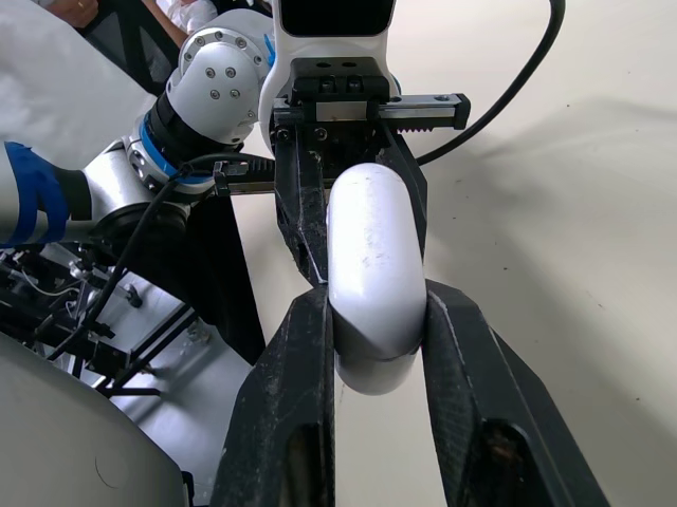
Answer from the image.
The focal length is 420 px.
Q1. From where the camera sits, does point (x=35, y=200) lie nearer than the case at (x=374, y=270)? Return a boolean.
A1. false

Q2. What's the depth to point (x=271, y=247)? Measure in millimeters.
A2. 352 mm

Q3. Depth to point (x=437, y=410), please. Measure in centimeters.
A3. 7.5 cm

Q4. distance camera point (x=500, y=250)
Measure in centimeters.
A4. 21.7 cm

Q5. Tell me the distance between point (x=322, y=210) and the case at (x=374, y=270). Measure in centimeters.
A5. 4.7 cm

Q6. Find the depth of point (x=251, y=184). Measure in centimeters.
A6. 18.3 cm

